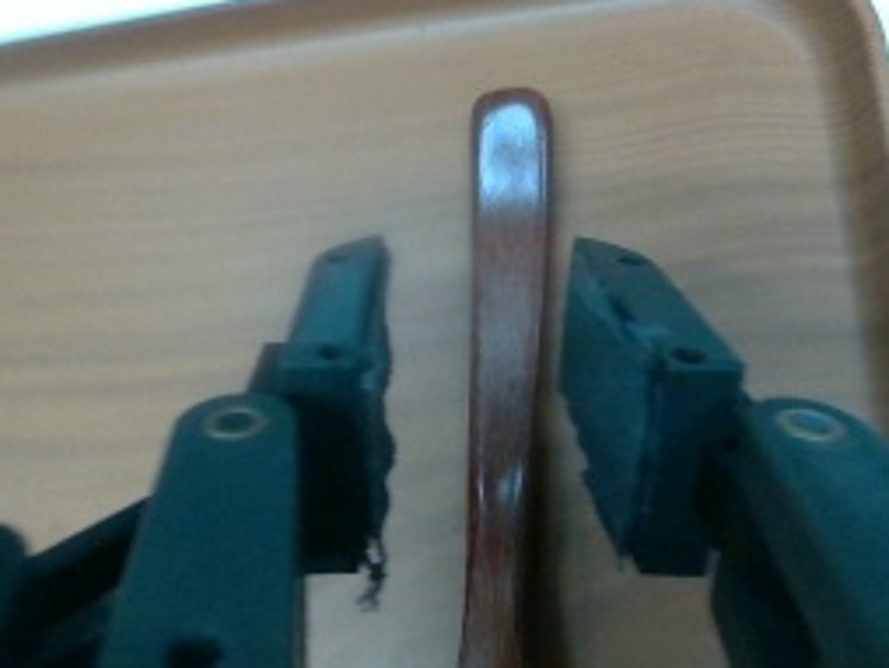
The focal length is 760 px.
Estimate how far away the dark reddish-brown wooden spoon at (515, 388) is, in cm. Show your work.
Actual span ~ 1.3 cm
Edge pixels: (469, 387), (542, 389)
Apparent span = sqrt((542 - 469)**2 + (389 - 387)**2) = 73 px
Distance from the camera = focal length * actual span / apparent span = 760 * 1.3 / 73 = 13.5 cm
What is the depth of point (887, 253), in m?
0.121
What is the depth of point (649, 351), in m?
0.076
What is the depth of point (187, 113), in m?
0.190
